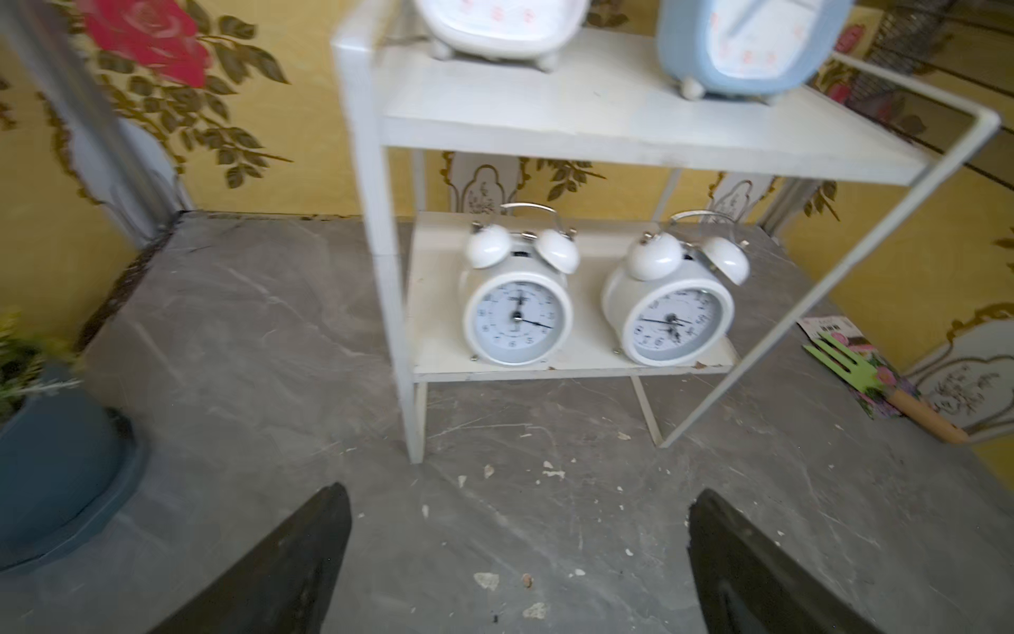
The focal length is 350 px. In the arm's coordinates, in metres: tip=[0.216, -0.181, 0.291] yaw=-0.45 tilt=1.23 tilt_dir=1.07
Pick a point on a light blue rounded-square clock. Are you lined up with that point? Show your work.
Light blue rounded-square clock: pixel (734, 47)
Where the gripper would land if lowered vertically: (459, 615)
Gap right in the picture: about 0.105 m
Gap up in the picture: about 0.186 m
Picture right, in the arm's axes = (cos(yaw), sin(yaw)) = (cos(-0.45), sin(-0.45)) = (0.900, -0.435)
Picture up, in the arm's axes = (-sin(yaw), cos(yaw)) = (0.435, 0.900)
Move = gap right * picture right + gap up * picture up = 0.105 * (0.900, -0.435) + 0.186 * (0.435, 0.900) = (0.175, 0.122) m
Target = tip + move = (0.216, -0.181) + (0.175, 0.122) = (0.391, -0.059) m
Distance to move = sqrt(0.175^2 + 0.122^2) = 0.213 m
Lined up (within 0.02 m)? 0.213 >= 0.02, so no
